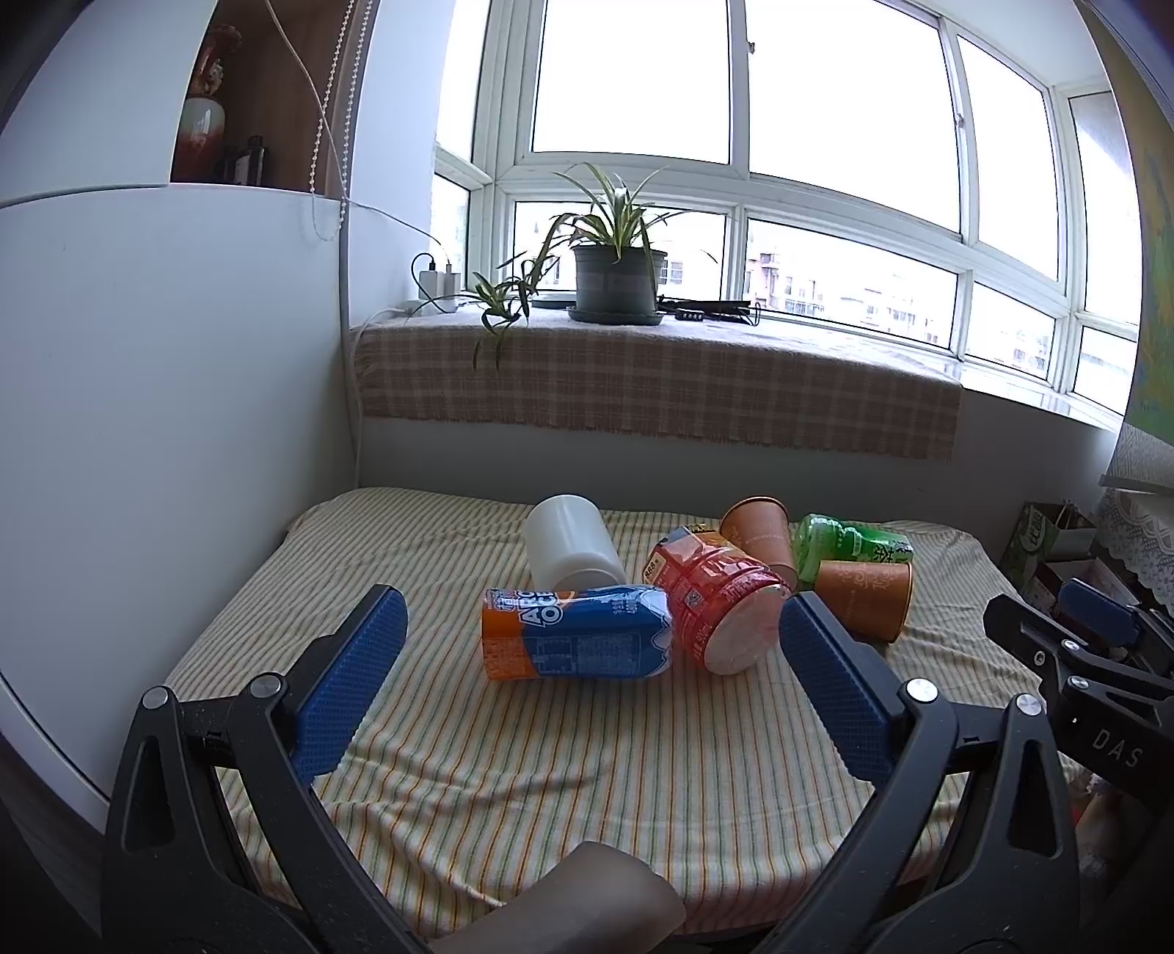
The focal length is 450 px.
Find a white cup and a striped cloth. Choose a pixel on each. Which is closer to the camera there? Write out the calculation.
White cup: at (569, 541), depth: about 33.3 cm
Striped cloth: at (467, 783), depth: about 20.2 cm
Compare the depths: 20.2 < 33.3
Closer: striped cloth
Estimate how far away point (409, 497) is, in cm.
51.7
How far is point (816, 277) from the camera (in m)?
1.18
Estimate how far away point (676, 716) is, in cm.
25.9
